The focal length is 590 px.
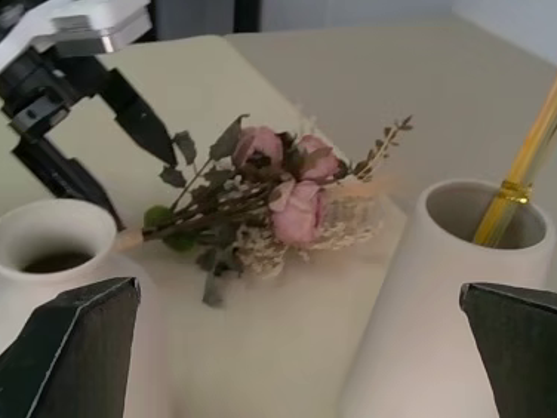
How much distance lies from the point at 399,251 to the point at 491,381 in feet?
0.54

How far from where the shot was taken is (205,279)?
40.3cm

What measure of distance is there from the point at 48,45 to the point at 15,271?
16.6 cm

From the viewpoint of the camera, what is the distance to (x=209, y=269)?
0.41 m

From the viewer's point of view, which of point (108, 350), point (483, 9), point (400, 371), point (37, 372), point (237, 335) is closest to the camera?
point (37, 372)

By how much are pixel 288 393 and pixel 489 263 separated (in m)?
0.16

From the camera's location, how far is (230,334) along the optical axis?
0.37 meters

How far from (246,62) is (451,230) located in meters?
0.53

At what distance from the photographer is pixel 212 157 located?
40.5cm

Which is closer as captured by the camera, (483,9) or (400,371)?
(400,371)

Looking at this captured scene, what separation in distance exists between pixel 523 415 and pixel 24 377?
0.226 ft

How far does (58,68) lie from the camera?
332mm

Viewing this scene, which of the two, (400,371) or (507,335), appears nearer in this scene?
(507,335)

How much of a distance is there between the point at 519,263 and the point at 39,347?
0.634 ft

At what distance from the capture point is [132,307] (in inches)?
4.03

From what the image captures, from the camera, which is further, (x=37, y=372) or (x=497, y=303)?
(x=497, y=303)

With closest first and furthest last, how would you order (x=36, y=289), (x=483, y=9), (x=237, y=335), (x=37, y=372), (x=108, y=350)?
1. (x=37, y=372)
2. (x=108, y=350)
3. (x=36, y=289)
4. (x=237, y=335)
5. (x=483, y=9)

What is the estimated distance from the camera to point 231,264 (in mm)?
403

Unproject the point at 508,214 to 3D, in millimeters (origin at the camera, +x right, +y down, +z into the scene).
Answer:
(97, 2, 250)

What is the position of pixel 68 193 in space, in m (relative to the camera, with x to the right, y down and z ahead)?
(-0.127, -0.009, 0.349)

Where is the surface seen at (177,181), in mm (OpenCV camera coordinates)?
(-70, -19, 404)

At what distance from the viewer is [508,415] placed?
90mm

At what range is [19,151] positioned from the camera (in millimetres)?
340
